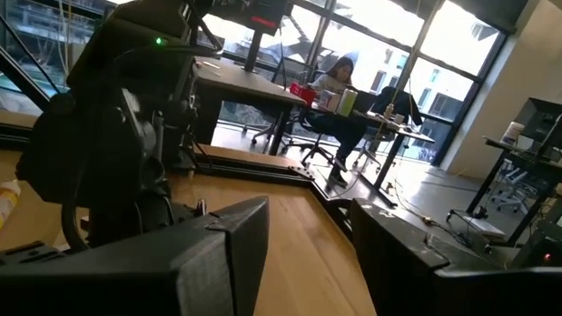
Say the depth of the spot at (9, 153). 52.0 centimeters
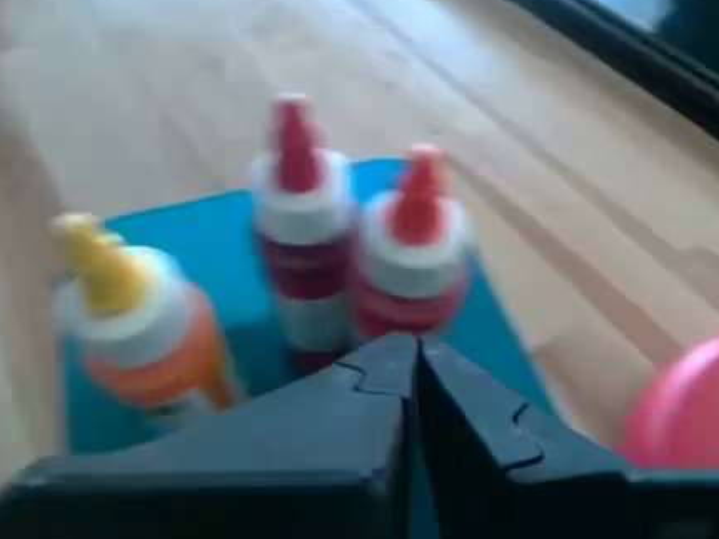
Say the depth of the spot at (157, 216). 18.5 centimeters
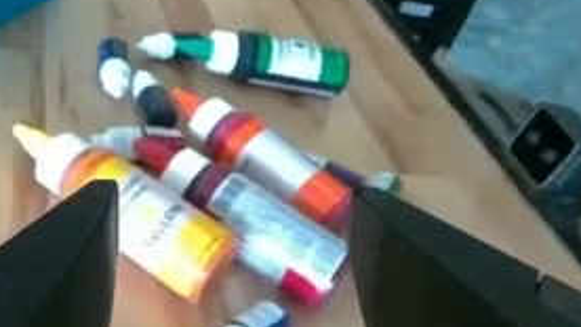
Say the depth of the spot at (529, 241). 44.8 centimeters
